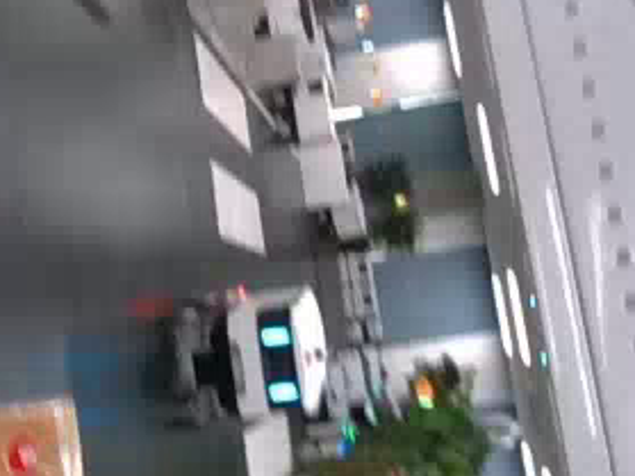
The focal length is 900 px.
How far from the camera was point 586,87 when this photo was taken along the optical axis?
1.116 ft

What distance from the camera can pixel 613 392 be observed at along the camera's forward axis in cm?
33.5

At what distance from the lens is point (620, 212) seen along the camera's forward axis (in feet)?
1.11

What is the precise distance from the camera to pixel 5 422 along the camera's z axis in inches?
13.56

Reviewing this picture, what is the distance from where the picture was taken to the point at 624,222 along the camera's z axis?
0.34m

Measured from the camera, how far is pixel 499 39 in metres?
0.34
